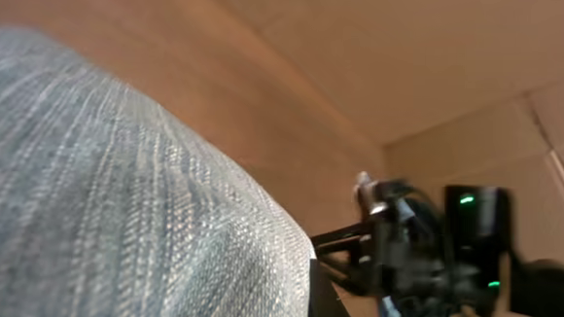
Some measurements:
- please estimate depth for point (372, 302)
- 687 mm.
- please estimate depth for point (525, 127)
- 852 mm.
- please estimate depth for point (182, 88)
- 399 mm.
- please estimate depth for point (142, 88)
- 352 mm.
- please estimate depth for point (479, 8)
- 577 mm.
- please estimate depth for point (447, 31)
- 624 mm.
